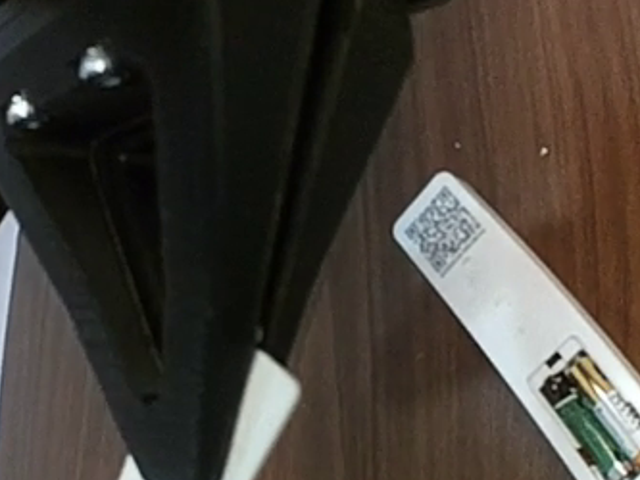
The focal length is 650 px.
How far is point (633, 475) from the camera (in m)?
0.176
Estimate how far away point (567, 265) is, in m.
0.222
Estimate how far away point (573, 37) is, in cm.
22.9
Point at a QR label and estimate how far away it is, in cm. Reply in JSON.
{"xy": [446, 227], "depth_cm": 24.0}
